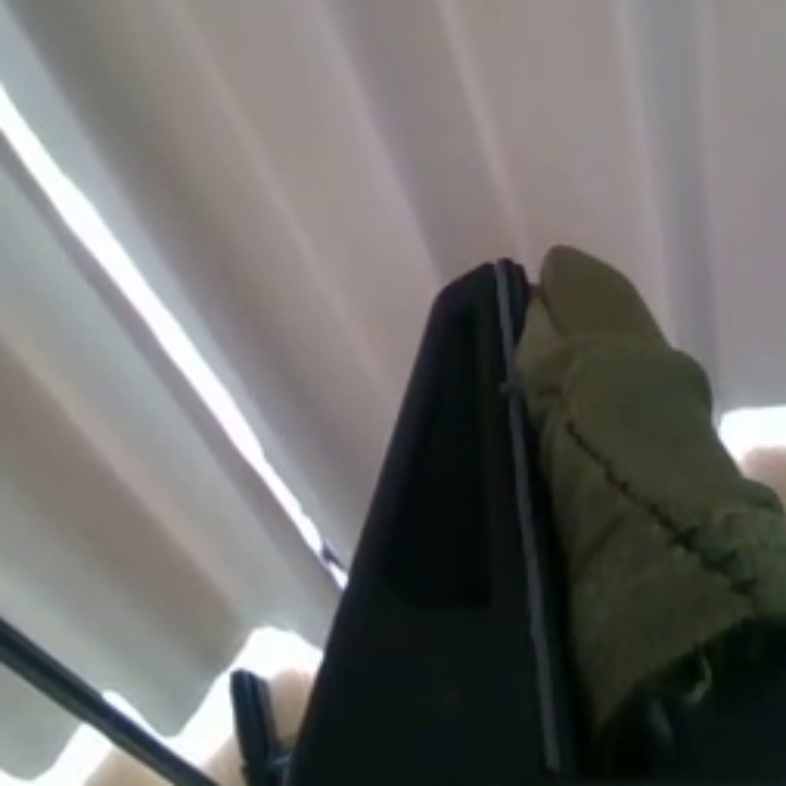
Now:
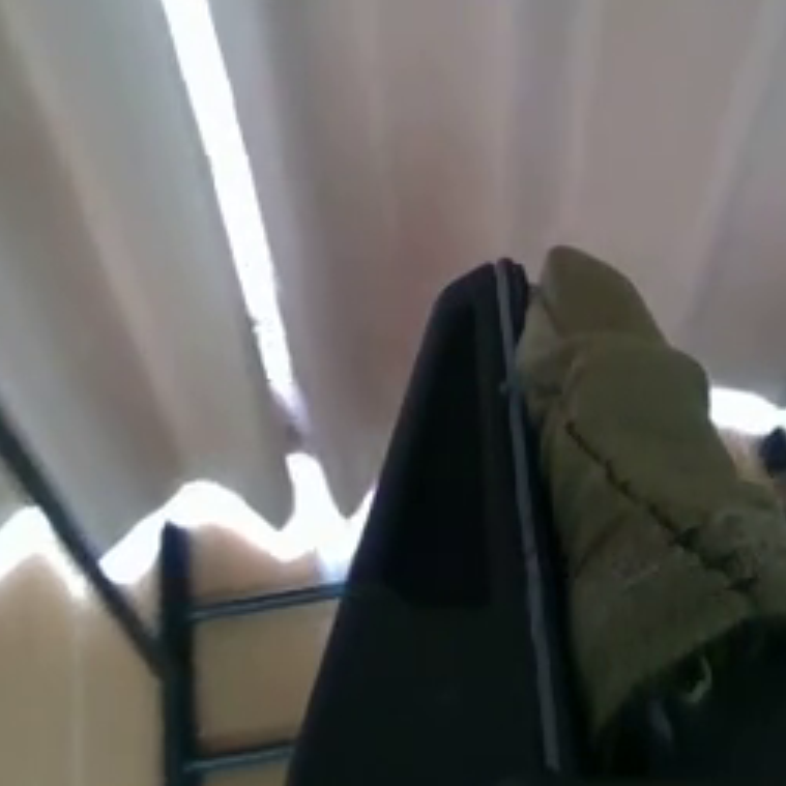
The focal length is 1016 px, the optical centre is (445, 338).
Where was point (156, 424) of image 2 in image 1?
[196, 580]
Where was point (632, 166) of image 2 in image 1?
[559, 205]
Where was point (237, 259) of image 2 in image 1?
[200, 399]
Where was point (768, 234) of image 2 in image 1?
[732, 234]
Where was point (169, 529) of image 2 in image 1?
[241, 679]
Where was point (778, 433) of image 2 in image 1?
out of view
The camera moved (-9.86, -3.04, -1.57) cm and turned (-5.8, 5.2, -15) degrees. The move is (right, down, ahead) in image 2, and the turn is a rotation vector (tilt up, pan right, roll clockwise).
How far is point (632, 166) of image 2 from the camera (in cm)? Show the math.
Match in image 1: (559, 205)
Lens distortion: small
Corrected for the turn = (559, 205) rotated by (5.8, -5.2, 15) degrees = (513, 124)
Parallax in x = 513 − 632 = -119 px
Pixels from centre = 513 − 445 = 68 px
Depth = (focal length × move right − pixels from centre × move ahead) ÷ parallax = (1016 × (-9.86) − 68 × (-1.57)) ÷ (-119) = (-10017.76 − (-106.76)) ÷ (-119) = -9911 ÷ (-119) = 83.3 cm
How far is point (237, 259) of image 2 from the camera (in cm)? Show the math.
Match in image 1: (200, 399)
Lens distortion: small
Corrected for the turn = (200, 399) rotated by (5.8, -5.2, 15) degrees = (106, 218)
Parallax in x = 106 − 237 = -131 px
Pixels from centre = 106 − 445 = -339 px
Depth = (focal length × move right − pixels from centre × move ahead) ÷ parallax = (1016 × (-9.86) − (-339) × (-1.57)) ÷ (-131) = (-10017.76 − 532.23) ÷ (-131) = -10549.99 ÷ (-131) = 80.5 cm
